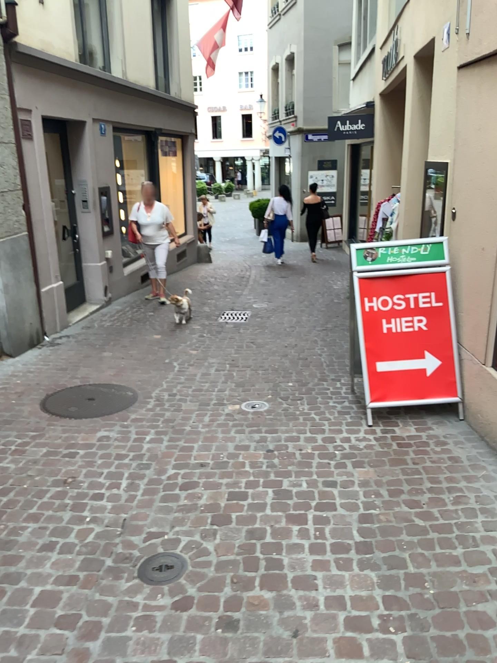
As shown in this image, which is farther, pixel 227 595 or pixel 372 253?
pixel 372 253

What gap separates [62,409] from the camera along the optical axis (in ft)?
13.3

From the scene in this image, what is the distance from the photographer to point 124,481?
3031 mm

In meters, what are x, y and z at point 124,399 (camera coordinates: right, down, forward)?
(-0.95, 0.57, 4.25)

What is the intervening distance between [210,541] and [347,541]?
1.99ft

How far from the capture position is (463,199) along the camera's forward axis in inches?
142

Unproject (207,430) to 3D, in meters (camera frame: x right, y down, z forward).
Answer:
(-0.27, 0.70, 3.68)

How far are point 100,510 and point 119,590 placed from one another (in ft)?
2.01

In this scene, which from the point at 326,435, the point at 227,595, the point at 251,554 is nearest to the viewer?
the point at 227,595

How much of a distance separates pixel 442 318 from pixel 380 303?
422mm

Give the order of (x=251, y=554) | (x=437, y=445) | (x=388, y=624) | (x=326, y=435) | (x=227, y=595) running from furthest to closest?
(x=326, y=435) → (x=437, y=445) → (x=251, y=554) → (x=227, y=595) → (x=388, y=624)

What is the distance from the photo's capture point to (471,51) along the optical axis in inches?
128

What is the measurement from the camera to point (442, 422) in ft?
11.8

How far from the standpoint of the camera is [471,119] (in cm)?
342

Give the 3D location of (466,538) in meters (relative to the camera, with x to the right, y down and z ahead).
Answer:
(0.92, 0.91, 2.34)

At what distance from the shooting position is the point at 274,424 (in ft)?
12.2

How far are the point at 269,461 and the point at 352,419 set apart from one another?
0.83m

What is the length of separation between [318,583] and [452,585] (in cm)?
51

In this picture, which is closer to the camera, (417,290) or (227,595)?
(227,595)

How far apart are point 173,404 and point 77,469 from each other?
1081 mm

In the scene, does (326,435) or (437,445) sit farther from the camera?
(326,435)

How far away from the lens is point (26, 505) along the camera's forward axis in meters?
2.81

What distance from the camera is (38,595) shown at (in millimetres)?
2188
